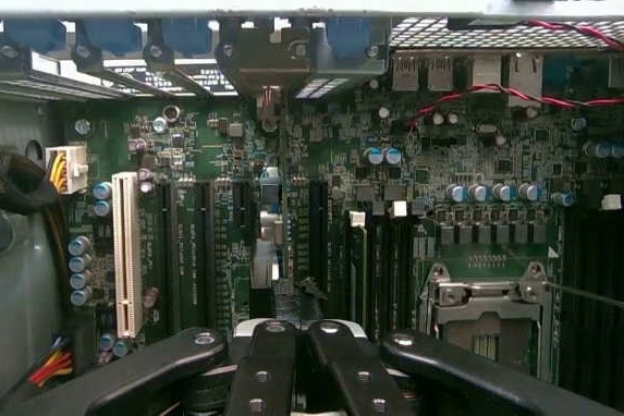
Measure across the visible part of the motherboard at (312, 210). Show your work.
Physical span ~ 27.4 cm
Endpoints: (69, 201), (564, 221)
Span in the image = sqrt((564 - 69)**2 + (221 - 201)**2) = 495 px
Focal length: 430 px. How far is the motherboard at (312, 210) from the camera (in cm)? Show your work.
Distance = focal length * physical span / span in the image = 430 * 27.4 / 495 = 23.8 cm
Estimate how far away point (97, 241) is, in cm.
23.1
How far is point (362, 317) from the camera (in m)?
0.232
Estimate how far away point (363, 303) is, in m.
0.231
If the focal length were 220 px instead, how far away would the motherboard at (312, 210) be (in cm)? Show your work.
Distance = focal length * physical span / span in the image = 220 * 27.4 / 495 = 12.2 cm
